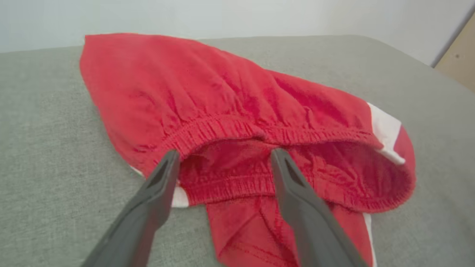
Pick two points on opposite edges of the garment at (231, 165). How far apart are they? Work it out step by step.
Physical size: about 12.4 cm
Edges: (210, 227), (265, 68)
Size in pixels = sqrt((265 - 210)^2 + (227 - 68)^2) = 168 px
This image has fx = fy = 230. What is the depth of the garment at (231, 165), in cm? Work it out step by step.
Depth = focal length * physical size / size in pixels = 230 * 12.4 / 168 = 17.0 cm
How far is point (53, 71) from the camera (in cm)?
25.6
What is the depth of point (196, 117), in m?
0.15
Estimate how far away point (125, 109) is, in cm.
15.1
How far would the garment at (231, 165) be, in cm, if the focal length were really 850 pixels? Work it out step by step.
Depth = focal length * physical size / size in pixels = 850 * 12.4 / 168 = 62.7 cm
